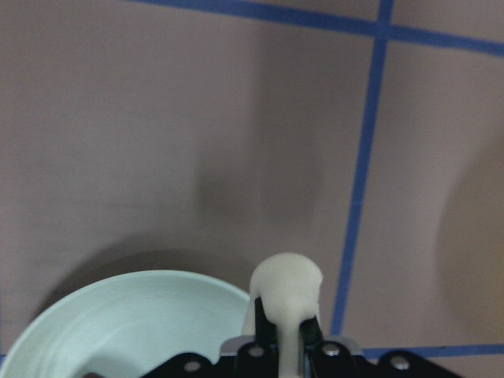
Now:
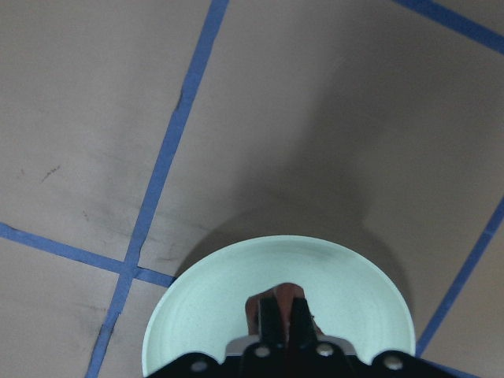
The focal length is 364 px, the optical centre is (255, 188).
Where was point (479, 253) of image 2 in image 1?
[353, 226]
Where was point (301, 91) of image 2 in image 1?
[103, 123]
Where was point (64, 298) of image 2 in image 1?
out of view
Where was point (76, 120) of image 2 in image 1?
out of view
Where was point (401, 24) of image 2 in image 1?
[180, 27]
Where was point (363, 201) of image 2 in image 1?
[214, 212]
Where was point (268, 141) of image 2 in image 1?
[89, 182]
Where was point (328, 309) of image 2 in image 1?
[221, 333]
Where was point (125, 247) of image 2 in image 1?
out of view
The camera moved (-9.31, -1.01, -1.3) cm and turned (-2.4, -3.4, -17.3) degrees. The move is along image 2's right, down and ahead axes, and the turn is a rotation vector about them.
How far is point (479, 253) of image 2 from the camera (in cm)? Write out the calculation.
Match in image 1: (353, 226)
Lens distortion: small
Without the rotation = (353, 226) rotated by (2.4, 3.4, 17.3) degrees = (362, 242)
Disparity in x = 362 − 479 = -117 px
Pixels from centre = 362 − 255 = 107 px
Depth = (focal length × move right − pixels from centre × move ahead) / disparity = (364 × (-9.31) − 107 × (-1.3)) / (-117) = (-3388.84 − (-139.1)) / (-117) = -3249.74 / (-117) = 27.8 cm
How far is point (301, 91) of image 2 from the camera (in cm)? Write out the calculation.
Match in image 1: (103, 123)
Lens distortion: small
Without the rotation = (103, 123) rotated by (2.4, 3.4, 17.3) degrees = (154, 70)
Disparity in x = 154 − 301 = -147 px
Pixels from centre = 154 − 255 = -101 px
Depth = (focal length × move right − pixels from centre × move ahead) / disparity = (364 × (-9.31) − (-101) × (-1.3)) / (-147) = (-3388.84 − 131.3) / (-147) = -3520.14 / (-147) = 23.9 cm
